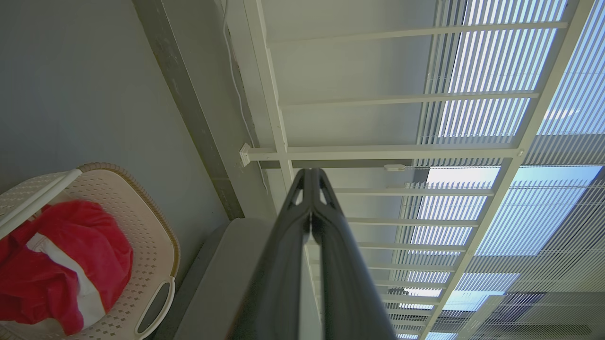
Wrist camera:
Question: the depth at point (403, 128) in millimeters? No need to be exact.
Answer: 1034

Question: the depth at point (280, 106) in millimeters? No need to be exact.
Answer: 787

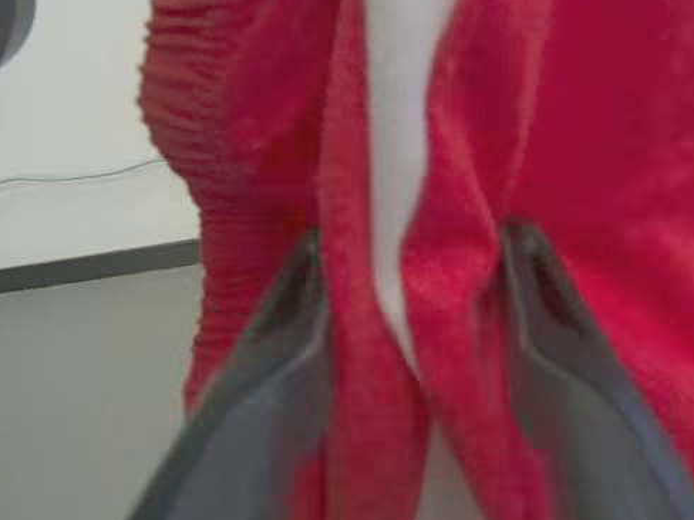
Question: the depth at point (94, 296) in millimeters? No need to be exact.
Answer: 1184

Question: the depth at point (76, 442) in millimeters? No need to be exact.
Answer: 898

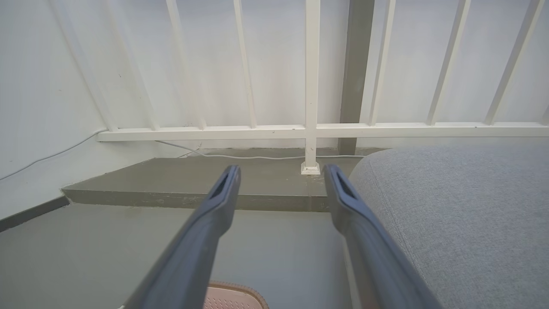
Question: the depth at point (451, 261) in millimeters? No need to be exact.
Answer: 216

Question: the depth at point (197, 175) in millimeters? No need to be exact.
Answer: 848

